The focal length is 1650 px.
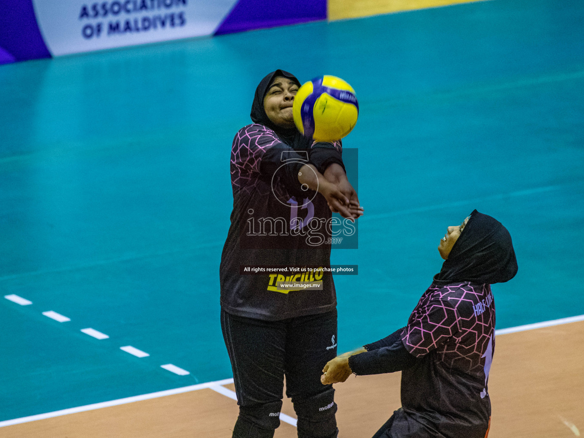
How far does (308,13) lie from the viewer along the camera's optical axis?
3744cm

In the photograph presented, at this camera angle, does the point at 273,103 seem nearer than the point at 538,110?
Yes

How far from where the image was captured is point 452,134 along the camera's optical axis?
76.6ft

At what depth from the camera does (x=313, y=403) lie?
31.4 ft

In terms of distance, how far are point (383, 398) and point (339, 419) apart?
0.63m

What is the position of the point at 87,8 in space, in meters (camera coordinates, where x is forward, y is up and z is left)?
(33.08, 4.22, 4.09)

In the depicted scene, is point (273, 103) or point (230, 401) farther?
point (230, 401)

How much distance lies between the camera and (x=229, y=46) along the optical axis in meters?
33.8

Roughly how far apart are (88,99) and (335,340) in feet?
61.1

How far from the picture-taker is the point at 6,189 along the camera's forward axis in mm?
21171

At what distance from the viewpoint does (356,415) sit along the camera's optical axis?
11959 millimetres

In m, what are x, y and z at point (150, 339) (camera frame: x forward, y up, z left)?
(14.24, -1.04, 1.22)

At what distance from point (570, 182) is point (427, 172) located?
6.30ft

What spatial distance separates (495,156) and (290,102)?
42.7 ft

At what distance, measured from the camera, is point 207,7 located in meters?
35.4

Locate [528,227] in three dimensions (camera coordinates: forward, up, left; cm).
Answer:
(1776, -9, -254)

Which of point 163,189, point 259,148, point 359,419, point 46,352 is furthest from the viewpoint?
point 163,189

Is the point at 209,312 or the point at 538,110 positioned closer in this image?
the point at 209,312

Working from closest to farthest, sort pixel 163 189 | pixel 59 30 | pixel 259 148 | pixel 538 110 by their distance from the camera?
pixel 259 148, pixel 163 189, pixel 538 110, pixel 59 30

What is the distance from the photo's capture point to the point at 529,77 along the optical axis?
27.8m

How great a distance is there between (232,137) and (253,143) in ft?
51.7

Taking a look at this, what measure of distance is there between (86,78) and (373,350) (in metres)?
22.0

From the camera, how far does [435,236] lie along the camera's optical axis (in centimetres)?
1745
